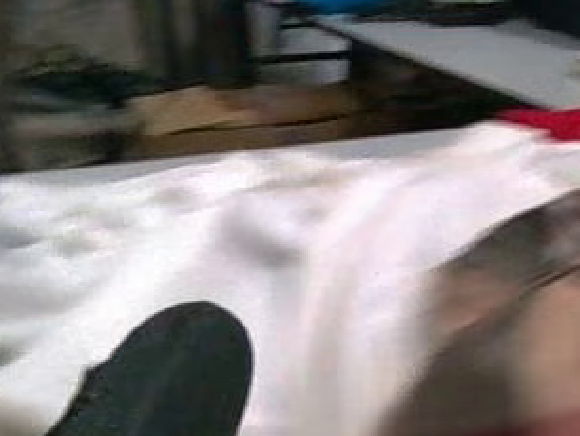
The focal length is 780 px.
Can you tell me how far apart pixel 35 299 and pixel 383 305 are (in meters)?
0.18

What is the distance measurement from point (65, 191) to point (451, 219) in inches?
11.47

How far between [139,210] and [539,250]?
0.29 m

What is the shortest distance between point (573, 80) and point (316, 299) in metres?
0.73

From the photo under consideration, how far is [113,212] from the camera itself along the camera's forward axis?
49.0 centimetres

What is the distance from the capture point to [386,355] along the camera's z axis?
0.26 metres

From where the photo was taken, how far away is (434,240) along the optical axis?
0.31 m

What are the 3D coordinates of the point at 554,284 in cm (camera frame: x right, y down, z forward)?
(8.0, 2.0, 22.4)

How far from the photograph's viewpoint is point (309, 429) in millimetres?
256

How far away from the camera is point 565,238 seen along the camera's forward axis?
0.890 feet

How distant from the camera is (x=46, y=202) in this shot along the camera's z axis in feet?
1.68

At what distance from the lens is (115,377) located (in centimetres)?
8.0

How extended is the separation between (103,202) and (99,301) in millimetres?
180

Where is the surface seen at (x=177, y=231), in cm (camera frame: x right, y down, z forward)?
(-5.4, 0.8, 39.2)

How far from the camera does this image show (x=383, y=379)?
9.74 inches

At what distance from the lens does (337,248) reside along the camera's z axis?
1.062 feet

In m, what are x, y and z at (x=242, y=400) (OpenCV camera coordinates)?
(-0.006, 0.023, 0.098)
